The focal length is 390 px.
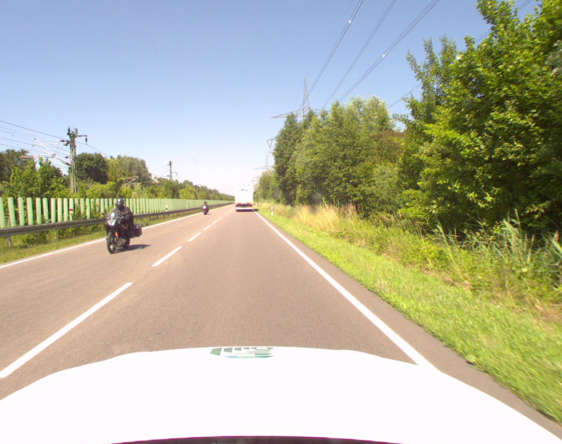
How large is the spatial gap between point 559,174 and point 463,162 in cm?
235

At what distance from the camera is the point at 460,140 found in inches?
412

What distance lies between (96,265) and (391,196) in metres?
12.0

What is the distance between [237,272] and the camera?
8.44 m

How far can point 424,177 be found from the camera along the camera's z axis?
13.3 metres

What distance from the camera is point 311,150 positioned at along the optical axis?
31.9 m

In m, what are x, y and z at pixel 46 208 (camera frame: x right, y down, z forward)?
(-11.26, -0.64, 17.39)

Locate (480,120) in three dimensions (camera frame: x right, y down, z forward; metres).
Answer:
(4.92, -2.52, 10.24)

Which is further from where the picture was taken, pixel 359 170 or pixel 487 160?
pixel 359 170

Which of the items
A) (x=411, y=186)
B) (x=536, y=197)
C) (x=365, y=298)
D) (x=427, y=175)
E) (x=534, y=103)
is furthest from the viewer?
(x=411, y=186)

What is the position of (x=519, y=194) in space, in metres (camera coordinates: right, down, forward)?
(5.77, -0.69, 10.26)

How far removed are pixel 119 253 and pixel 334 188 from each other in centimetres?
2235

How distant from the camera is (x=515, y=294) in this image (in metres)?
6.67

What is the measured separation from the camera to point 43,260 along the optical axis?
1008cm

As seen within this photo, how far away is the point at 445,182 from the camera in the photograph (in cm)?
1177

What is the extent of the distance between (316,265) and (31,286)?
6.06 m

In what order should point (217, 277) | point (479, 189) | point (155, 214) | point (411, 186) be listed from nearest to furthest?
point (217, 277)
point (479, 189)
point (411, 186)
point (155, 214)

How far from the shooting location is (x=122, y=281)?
7.39m

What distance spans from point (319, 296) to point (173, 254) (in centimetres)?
629

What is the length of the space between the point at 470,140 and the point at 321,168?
1893 centimetres

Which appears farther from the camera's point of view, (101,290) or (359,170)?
(359,170)

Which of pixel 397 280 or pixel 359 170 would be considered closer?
pixel 397 280

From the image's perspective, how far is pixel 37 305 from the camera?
5.53 m
